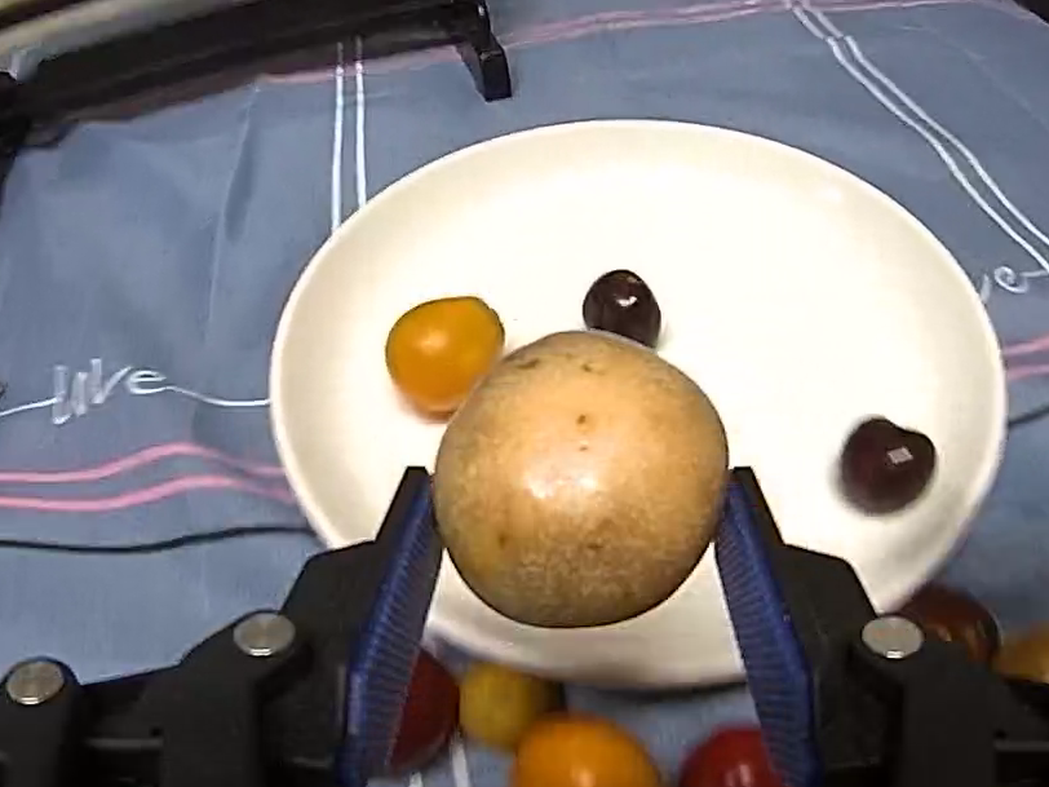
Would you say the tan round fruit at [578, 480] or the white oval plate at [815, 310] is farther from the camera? Farther: the white oval plate
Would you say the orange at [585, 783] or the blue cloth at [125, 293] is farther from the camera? Farther: the blue cloth
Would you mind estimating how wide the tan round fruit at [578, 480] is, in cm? My estimate is 3.9 centimeters.
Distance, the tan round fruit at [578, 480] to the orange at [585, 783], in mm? About 110 millimeters, straight-line.
